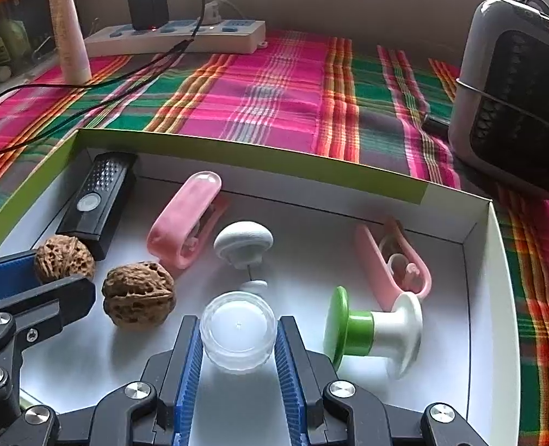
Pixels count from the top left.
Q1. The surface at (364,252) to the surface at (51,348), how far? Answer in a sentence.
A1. Taking depth into account, the surface at (364,252) and the surface at (51,348) are 15.1 centimetres apart.

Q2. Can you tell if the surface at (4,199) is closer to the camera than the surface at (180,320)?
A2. no

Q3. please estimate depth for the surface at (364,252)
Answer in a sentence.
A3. From the lens, the surface at (364,252) is about 15.2 centimetres away.

